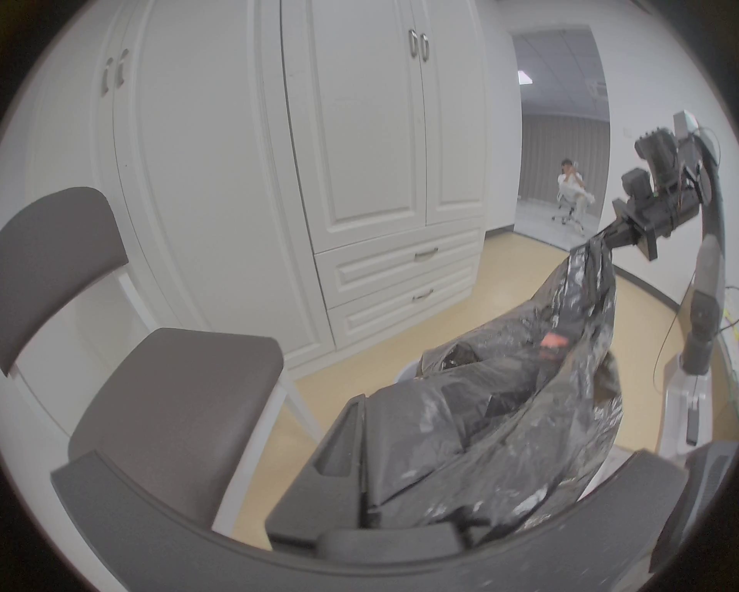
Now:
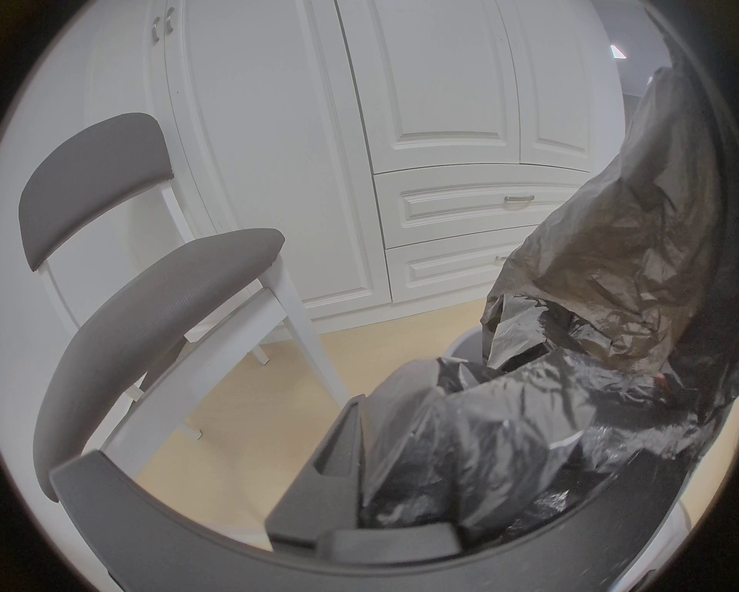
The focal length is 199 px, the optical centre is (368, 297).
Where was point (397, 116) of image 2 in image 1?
[332, 205]
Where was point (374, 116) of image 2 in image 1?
[314, 206]
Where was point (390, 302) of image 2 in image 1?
[334, 349]
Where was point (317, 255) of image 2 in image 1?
[271, 323]
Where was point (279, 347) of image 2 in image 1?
hidden
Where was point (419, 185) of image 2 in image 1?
[350, 258]
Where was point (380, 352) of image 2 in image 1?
[335, 391]
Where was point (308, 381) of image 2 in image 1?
[281, 432]
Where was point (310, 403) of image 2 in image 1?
[289, 449]
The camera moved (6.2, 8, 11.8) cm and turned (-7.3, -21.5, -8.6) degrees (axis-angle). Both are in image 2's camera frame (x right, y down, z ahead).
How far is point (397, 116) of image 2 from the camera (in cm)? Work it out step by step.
Same point in image 1: (332, 205)
Lens distortion: too large to triangulate
Depth by eye ≈ 32.0 cm
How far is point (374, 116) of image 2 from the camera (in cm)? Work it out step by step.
Same point in image 1: (314, 206)
Lens distortion: too large to triangulate
Depth by eye ≈ 31.7 cm
